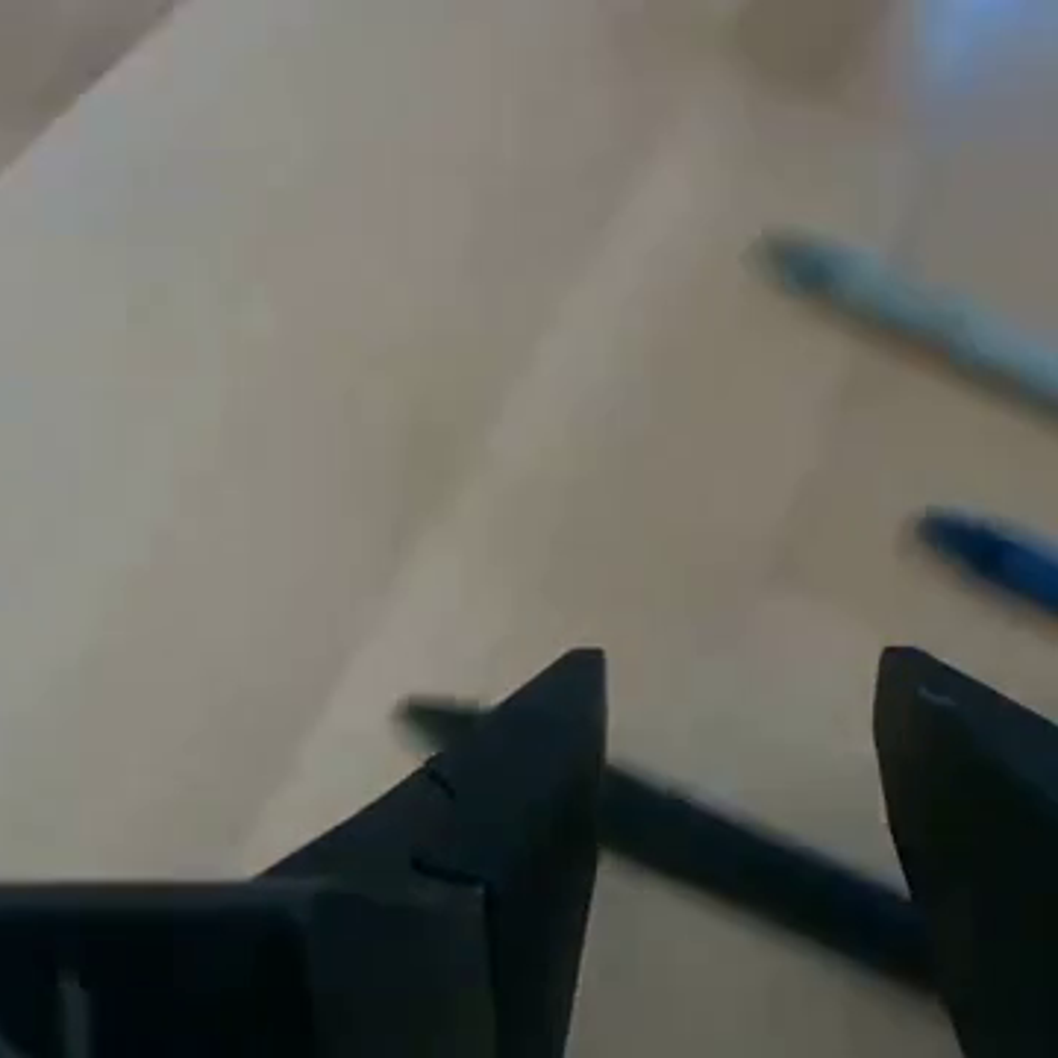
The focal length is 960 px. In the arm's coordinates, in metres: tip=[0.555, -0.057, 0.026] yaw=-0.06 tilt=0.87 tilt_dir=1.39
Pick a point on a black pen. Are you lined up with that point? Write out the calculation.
Black pen: pixel (715, 847)
Going straight down, the gripper lands at: (702, 760)
Gap right in the image ~ 0.002 m
Gap up in the image ~ -0.012 m
Image right, in the arm's axes = (cos(yaw), sin(yaw)) = (cos(-0.06), sin(-0.06)) = (0.998, -0.060)
Image up, in the arm's axes = (-sin(yaw), cos(yaw)) = (0.060, 0.998)
Move = gap right * image right + gap up * image up = 0.002 * (0.998, -0.060) + (-0.012) * (0.060, 0.998) = (0.001, -0.012) m
Goal = tip + move = (0.555, -0.057) + (0.001, -0.012) = (0.556, -0.069) m
Distance to move = sqrt(0.001**2 + (-0.012)**2) = 0.012 m
Lined up (within 0.02 m)? 0.012 < 0.02, so yes
